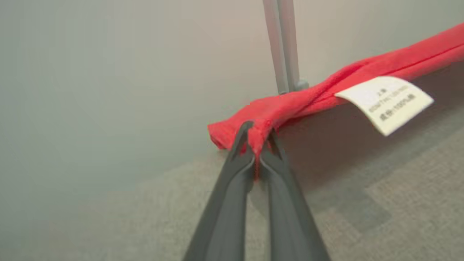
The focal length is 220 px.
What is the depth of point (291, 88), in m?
0.558
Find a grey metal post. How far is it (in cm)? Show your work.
Position in the image: (282, 29)
Endpoints: (266, 28), (294, 23)
Span in the image = √((294 − 266)² + (28 − 23)²) = 28 px
Actual span ≈ 6.4 cm
Depth = focal length × actual span / span in the image = 220 × 6.4 / 28 = 50.3 cm
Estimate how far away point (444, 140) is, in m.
0.184
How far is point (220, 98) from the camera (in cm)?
51.1
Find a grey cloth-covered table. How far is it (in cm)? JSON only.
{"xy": [434, 194], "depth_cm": 14.6}
